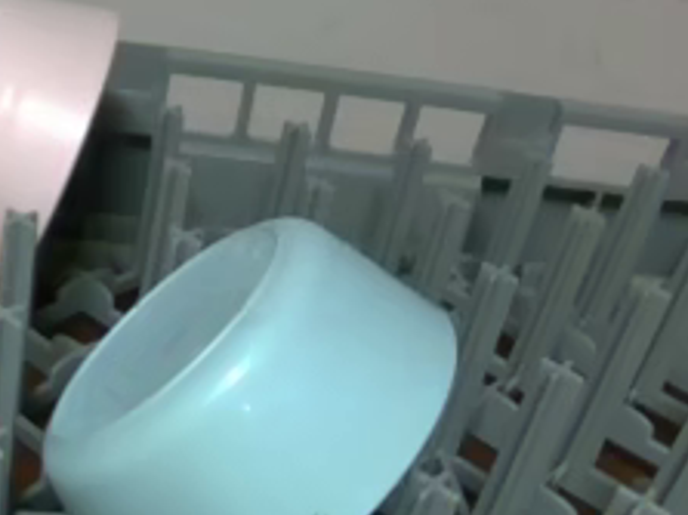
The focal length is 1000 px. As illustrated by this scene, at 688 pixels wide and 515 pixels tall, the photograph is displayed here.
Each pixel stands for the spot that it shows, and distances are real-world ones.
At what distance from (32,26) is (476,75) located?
0.353 m

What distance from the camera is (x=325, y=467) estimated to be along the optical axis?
0.227 metres

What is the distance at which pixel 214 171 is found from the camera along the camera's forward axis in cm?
47.1

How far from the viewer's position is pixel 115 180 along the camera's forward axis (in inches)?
18.37

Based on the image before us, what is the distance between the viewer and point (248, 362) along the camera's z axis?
22.7cm

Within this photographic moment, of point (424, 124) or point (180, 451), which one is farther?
point (424, 124)

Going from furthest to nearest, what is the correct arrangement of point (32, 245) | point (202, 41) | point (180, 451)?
point (202, 41), point (32, 245), point (180, 451)

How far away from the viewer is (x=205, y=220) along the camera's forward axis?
0.479 metres

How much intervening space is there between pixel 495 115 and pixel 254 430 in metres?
0.312

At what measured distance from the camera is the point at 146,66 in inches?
17.69

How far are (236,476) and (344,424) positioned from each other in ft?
0.089

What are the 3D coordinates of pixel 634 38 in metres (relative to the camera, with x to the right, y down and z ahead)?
(0.168, -0.131, 0.643)

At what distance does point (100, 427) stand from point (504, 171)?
0.317 metres

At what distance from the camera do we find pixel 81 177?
1.518 feet

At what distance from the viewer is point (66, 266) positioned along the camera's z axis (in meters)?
0.428

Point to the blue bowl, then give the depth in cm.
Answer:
[242, 414], 22.5 cm

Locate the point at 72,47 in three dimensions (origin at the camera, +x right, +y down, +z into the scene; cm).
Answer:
(-9.4, -7.3, 33.9)

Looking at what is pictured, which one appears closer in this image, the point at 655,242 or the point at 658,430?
the point at 658,430
